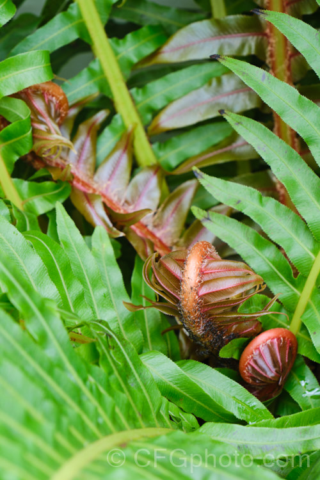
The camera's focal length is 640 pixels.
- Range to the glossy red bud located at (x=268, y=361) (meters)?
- 0.367 meters
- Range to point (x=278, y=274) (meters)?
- 0.395 meters
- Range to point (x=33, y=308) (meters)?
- 0.295 meters
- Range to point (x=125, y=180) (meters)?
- 0.454 meters
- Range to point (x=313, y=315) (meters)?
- 0.383 meters
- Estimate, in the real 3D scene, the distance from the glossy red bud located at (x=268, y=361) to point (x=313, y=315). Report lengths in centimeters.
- 4.2 centimeters
